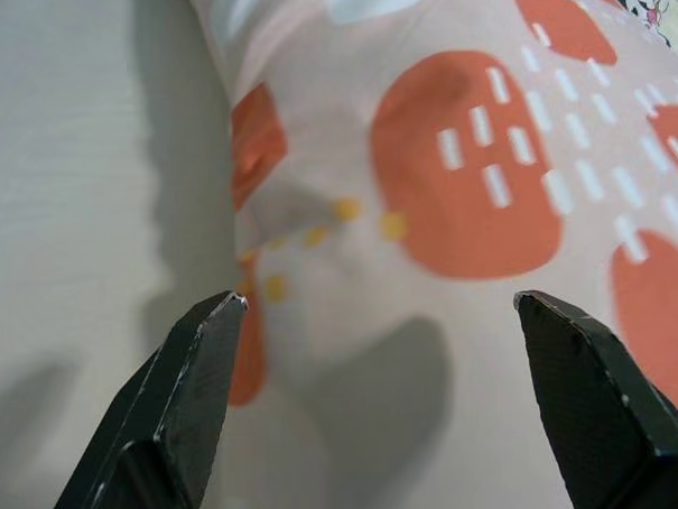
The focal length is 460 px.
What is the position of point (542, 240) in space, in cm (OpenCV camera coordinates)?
(6.4, -0.4, 14.1)

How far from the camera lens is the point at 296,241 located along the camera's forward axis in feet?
0.527

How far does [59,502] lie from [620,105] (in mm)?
215

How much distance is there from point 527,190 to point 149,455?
0.131 metres

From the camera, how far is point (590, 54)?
0.196 meters

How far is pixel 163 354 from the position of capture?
0.265ft

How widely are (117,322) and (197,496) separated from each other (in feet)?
0.637

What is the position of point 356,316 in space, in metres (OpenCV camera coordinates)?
(0.005, 0.019, 0.139)

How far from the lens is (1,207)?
264 mm

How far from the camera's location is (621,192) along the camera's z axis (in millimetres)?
155

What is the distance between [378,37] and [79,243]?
202 mm

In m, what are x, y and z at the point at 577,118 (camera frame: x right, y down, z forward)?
(0.090, -0.052, 0.170)

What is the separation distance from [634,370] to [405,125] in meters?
0.112

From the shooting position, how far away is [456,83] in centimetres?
16.3

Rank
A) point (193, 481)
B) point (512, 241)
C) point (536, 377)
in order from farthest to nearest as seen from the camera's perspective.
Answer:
1. point (512, 241)
2. point (536, 377)
3. point (193, 481)

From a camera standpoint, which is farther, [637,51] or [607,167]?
[637,51]

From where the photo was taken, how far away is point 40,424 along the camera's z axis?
0.700ft

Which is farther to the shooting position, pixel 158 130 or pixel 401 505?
pixel 158 130

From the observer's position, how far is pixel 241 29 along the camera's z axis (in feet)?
0.794

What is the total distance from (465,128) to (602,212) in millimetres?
53

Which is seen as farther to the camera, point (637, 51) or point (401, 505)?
point (637, 51)

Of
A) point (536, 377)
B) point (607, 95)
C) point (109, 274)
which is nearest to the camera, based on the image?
point (536, 377)

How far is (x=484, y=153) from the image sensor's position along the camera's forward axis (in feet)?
0.501
